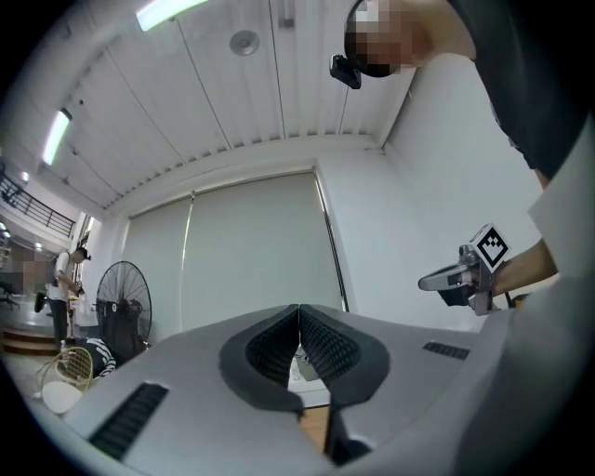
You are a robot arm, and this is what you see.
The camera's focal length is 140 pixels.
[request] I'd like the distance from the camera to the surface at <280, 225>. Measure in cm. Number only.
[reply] 151.9
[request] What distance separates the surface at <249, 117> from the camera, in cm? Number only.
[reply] 123.2
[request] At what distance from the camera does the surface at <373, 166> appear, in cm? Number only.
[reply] 155.1
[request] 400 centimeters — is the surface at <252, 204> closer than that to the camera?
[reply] Yes
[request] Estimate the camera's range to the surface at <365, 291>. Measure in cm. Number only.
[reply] 106.5
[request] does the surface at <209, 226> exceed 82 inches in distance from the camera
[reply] No
